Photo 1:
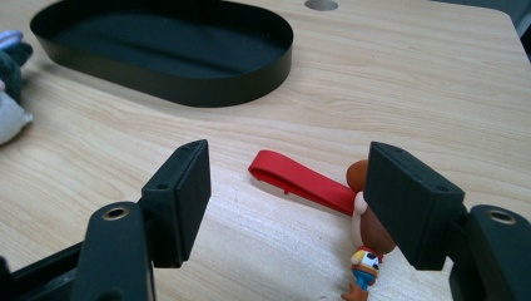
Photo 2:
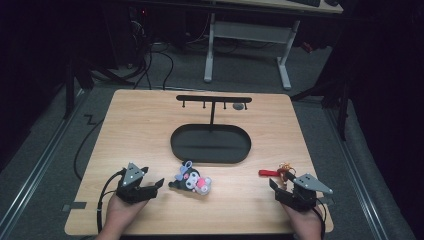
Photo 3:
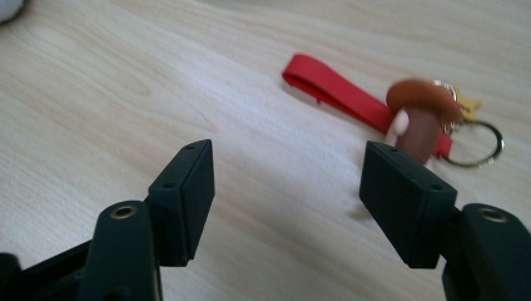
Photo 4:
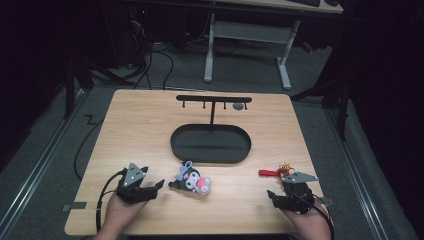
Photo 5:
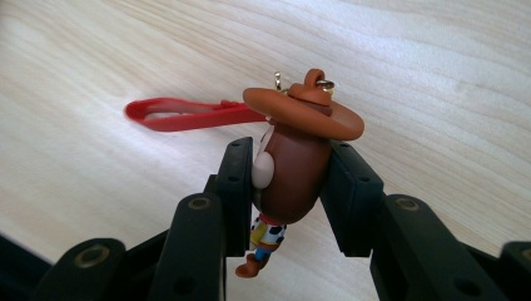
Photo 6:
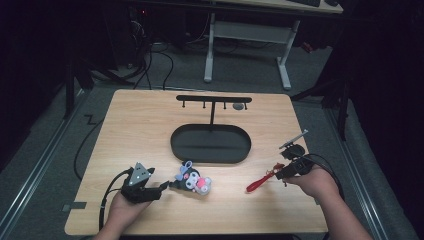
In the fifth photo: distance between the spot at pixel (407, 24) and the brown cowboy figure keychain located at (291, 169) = 13.8 cm
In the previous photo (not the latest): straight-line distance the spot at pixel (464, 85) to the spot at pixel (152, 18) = 20.2 cm
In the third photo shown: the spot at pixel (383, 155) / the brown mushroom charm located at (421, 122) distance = 6.1 cm
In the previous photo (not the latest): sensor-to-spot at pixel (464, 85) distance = 16.5 cm
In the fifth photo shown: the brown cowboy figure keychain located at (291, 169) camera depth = 8.7 cm
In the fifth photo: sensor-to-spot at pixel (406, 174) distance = 17.2 cm
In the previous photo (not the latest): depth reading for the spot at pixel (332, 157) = 9.2 cm
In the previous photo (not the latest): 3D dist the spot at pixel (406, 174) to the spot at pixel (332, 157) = 10.5 cm
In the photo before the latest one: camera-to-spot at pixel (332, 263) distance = 18.0 cm
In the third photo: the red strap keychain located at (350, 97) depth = 16.4 cm
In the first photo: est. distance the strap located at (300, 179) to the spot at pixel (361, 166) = 4.0 cm
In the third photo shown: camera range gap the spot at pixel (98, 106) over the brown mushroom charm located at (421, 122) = 2.9 cm
